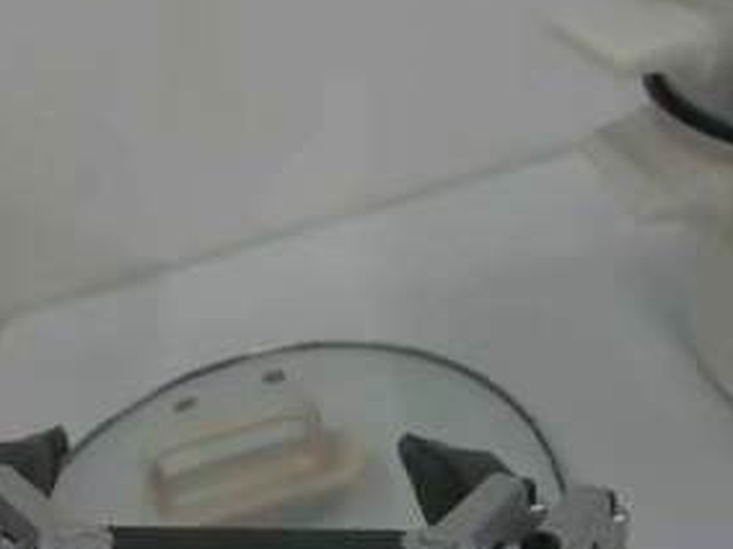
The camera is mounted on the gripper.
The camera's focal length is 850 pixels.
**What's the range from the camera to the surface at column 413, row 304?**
553 mm

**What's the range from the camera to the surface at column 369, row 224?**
656 mm

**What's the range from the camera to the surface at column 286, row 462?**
397 mm

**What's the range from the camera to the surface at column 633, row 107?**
671 mm

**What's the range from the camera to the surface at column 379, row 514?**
410 mm

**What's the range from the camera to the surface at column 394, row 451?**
443 mm

